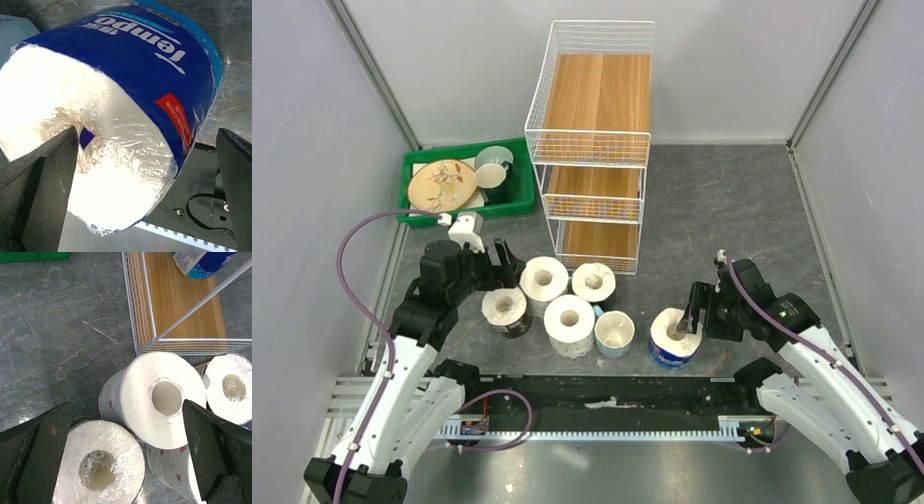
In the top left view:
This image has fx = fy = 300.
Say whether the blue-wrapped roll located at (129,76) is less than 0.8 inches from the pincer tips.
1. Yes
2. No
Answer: 2
